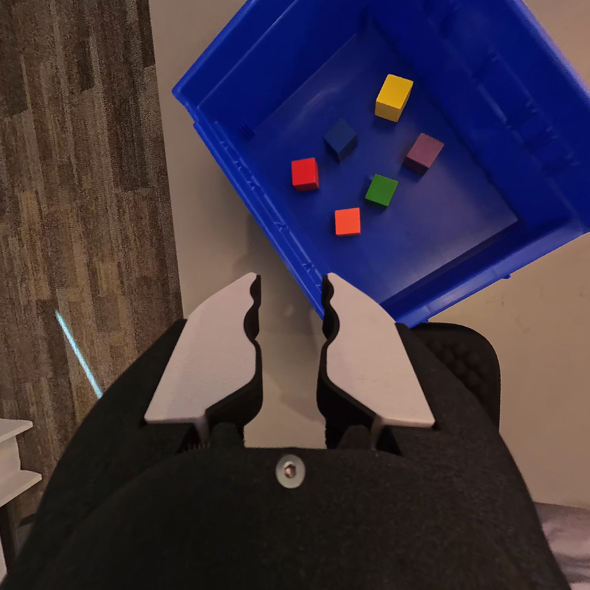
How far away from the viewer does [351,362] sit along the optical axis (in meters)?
0.078

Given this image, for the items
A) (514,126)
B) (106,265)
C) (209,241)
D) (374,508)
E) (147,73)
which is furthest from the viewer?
(106,265)

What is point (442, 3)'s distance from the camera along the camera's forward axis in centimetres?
19.1

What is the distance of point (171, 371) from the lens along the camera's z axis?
2.89 inches

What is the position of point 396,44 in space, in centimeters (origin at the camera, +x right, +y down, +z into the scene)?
(10.2, -25.1, 25.4)

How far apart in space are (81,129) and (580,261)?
6.046 ft

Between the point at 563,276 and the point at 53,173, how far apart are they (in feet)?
6.458

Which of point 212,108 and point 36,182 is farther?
point 36,182

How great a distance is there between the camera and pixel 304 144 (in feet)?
0.959

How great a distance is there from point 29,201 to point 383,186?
1963mm

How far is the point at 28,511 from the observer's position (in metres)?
1.705

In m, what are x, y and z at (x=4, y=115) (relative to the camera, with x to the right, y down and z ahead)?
(-1.583, -0.974, 1.369)

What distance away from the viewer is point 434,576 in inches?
1.53

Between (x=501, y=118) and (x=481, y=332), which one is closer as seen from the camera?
(x=501, y=118)

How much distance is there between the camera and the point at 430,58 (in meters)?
0.229

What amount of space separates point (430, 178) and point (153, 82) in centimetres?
140.8

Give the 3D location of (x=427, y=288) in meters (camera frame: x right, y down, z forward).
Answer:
(0.138, -0.007, 0.268)

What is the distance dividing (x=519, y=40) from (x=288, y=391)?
0.373m

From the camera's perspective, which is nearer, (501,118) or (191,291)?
(501,118)

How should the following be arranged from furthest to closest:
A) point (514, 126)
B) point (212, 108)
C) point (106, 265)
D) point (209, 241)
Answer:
point (106, 265) → point (209, 241) → point (212, 108) → point (514, 126)

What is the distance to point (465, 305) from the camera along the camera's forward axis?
0.901 feet

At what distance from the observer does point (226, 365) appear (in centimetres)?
7.6

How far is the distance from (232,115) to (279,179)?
8.0cm
